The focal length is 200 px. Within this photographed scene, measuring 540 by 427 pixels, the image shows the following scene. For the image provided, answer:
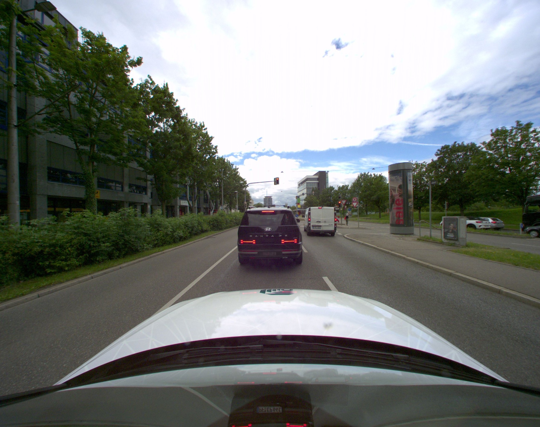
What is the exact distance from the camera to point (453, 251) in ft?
23.4

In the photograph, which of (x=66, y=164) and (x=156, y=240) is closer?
(x=156, y=240)

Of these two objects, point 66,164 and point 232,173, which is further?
point 232,173

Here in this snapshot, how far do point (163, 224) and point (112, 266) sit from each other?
458cm

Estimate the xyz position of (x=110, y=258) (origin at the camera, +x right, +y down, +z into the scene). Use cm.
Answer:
(-568, 158, 705)

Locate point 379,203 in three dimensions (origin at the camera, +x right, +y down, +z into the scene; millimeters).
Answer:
(23433, -1992, 44989)

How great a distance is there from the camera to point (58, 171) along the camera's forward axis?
14.5 m

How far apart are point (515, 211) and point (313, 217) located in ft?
121

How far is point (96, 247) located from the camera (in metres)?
6.20

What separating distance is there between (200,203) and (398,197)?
1494 inches

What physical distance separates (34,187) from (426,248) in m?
22.3

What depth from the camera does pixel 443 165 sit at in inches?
1298

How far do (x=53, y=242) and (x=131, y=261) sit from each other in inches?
80.7

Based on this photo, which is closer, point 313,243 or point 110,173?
point 313,243

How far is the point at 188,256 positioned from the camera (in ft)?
25.1

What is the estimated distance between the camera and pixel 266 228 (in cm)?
518

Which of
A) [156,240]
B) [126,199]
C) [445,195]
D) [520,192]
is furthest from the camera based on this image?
[445,195]

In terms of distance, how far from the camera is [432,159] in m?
34.9

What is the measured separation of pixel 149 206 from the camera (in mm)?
24904

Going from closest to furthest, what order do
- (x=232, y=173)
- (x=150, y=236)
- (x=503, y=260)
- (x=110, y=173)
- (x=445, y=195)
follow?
(x=503, y=260)
(x=150, y=236)
(x=110, y=173)
(x=445, y=195)
(x=232, y=173)

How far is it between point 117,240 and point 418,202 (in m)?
40.5

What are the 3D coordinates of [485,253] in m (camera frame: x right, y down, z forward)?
(7.02, 1.33, 6.69)

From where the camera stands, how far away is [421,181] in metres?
34.7
